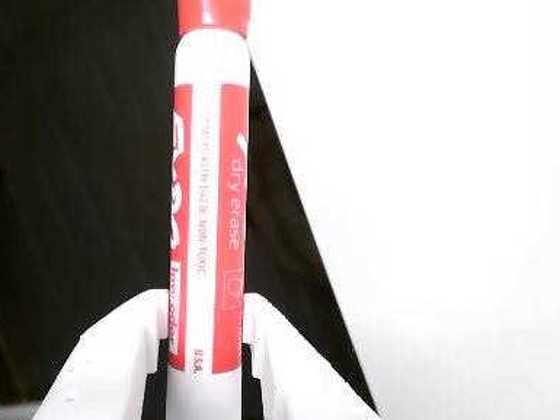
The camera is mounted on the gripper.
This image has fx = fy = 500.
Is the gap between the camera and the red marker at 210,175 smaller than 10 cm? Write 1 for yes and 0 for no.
0
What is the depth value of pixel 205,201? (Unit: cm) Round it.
15 cm
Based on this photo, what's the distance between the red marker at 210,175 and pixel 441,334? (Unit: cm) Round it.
23 cm
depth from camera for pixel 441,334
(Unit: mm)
321 mm
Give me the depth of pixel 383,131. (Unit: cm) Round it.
31 cm
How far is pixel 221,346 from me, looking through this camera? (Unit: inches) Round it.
6 in
